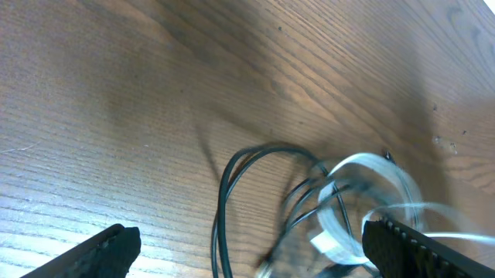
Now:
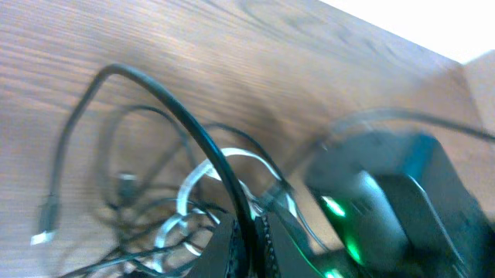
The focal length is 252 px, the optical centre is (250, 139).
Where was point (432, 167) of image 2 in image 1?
moved
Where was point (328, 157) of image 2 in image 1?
moved
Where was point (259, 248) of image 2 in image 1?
on the gripper
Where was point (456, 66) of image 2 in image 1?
out of view
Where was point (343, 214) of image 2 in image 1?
moved
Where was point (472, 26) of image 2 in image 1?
out of view
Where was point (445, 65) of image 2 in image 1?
out of view
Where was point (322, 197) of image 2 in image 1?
moved
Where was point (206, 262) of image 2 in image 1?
on the gripper
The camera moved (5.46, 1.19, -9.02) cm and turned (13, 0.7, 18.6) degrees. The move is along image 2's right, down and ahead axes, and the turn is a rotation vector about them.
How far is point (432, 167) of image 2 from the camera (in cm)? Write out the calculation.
Same point in image 1: it moved, so can't triangulate
Estimated depth: about 10.9 cm
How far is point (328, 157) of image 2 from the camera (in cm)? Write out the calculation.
Same point in image 1: it moved, so can't triangulate
Estimated depth: about 14.3 cm
